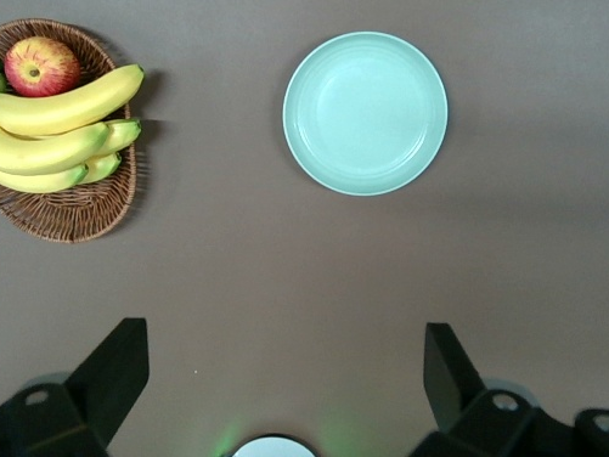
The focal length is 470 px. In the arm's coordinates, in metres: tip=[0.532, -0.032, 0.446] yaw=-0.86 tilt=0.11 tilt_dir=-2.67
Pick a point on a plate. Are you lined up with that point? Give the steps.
Plate: at (365, 107)
Going straight down, the gripper lands at: (317, 151)
Error right in the picture ~ 0.061 m
Error up in the picture ~ 0.054 m
Picture right, in the arm's axes = (cos(yaw), sin(yaw)) = (cos(-0.86), sin(-0.86)) = (0.652, -0.758)
Picture up, in the arm's axes = (-sin(yaw), cos(yaw)) = (0.758, 0.652)
Move = error right * picture right + error up * picture up = 0.061 * (0.652, -0.758) + 0.054 * (0.758, 0.652) = (0.081, -0.011) m
New position = tip + move = (0.532, -0.032) + (0.081, -0.011) = (0.613, -0.043) m
Distance to move = sqrt(0.081**2 + (-0.011)**2) = 0.082 m
Lined up (within 0.02 m)? 0.082 >= 0.02, so no
